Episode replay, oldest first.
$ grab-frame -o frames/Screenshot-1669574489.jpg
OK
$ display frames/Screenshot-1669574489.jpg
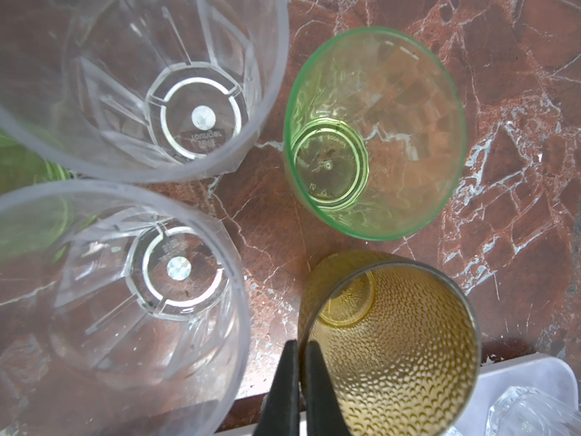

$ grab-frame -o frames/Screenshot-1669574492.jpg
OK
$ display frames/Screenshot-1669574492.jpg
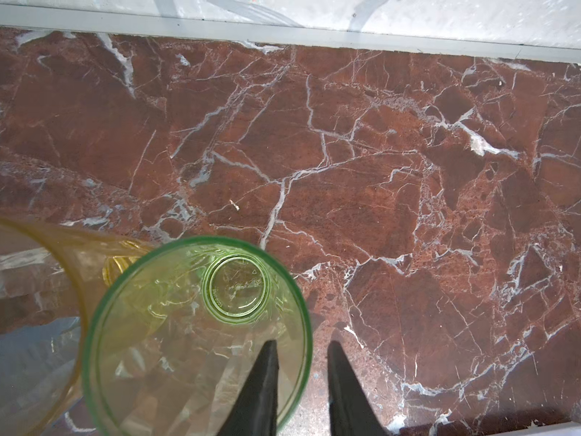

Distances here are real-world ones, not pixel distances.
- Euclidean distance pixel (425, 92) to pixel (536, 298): 0.25 m.
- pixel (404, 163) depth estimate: 0.26 m.
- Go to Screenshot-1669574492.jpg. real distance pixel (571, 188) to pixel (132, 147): 0.49 m.
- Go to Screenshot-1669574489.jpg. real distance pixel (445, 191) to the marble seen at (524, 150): 0.17 m.
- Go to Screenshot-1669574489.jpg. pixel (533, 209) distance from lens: 0.19 m.
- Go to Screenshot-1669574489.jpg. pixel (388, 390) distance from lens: 0.11 m.
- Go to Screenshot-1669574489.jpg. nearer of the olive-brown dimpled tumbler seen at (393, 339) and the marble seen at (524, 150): The olive-brown dimpled tumbler.
